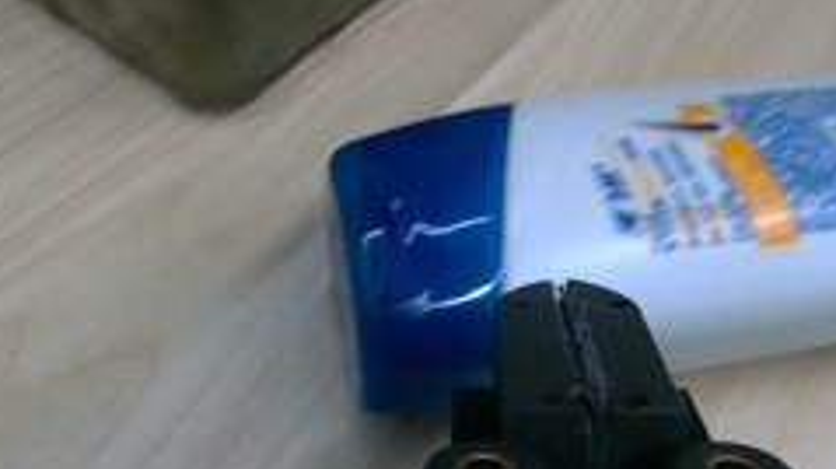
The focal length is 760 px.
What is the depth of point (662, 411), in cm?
7.7
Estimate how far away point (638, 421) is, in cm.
7.7
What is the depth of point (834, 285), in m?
0.13
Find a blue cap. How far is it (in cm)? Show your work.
Pixel: (428, 257)
Edge pixels: (347, 274), (503, 252)
Apparent span = sqrt((503 - 347)^2 + (274 - 252)^2) = 158 px
True span: about 2.4 cm
Distance from the camera = focal length * true span / apparent span = 760 * 2.4 / 158 = 11.5 cm
